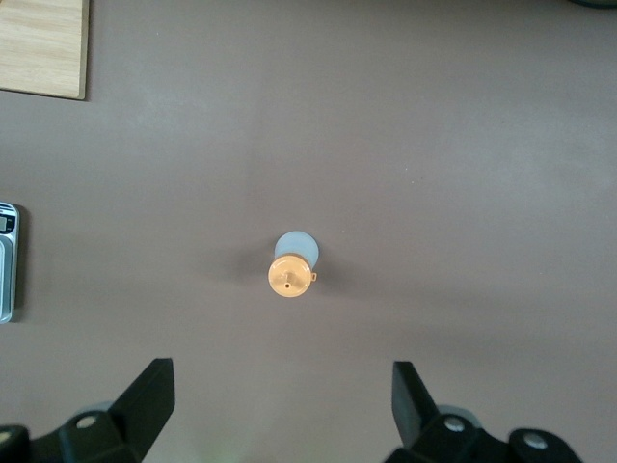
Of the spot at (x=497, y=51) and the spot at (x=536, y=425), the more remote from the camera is the spot at (x=536, y=425).
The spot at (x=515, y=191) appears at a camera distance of 59.4 cm.
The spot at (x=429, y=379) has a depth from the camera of 64.2 cm.
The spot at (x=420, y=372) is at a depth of 64.0 cm.
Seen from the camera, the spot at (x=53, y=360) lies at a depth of 64.9 cm.
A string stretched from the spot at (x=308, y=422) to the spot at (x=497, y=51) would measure 68.5 cm.
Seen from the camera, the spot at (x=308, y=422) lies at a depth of 65.8 cm.
